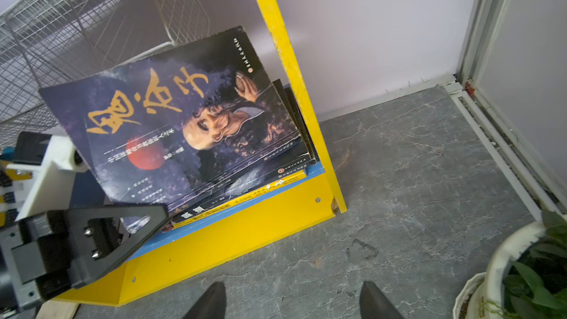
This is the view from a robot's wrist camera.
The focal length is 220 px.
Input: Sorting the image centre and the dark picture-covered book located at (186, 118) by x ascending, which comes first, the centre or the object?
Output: The object.
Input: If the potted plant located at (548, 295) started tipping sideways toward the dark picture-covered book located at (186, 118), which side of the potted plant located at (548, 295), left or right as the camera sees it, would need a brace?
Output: Left.
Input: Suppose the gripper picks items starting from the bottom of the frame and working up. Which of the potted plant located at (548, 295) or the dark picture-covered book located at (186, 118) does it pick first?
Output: The potted plant.
